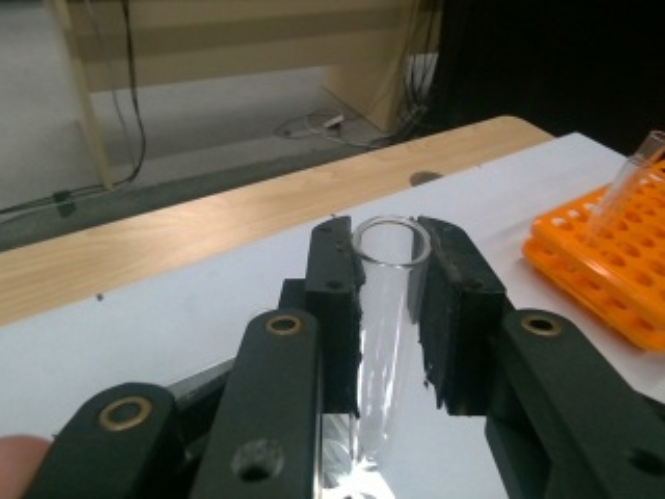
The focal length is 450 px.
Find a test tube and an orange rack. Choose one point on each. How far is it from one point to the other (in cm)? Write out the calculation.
Test tube: pixel (657, 140), depth: about 33.1 cm
Orange rack: pixel (651, 287), depth: about 30.7 cm
Difference across the image: about 10.9 cm
Depth difference = 33.1 - 30.7 = 2.4 cm
Total distance = sqrt(difference across the image^2 + depth difference^2) = sqrt(10.9^2 + 2.4^2) = 11.2 cm
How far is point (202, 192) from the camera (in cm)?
149.4
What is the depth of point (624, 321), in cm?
32.0
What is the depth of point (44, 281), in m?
0.340
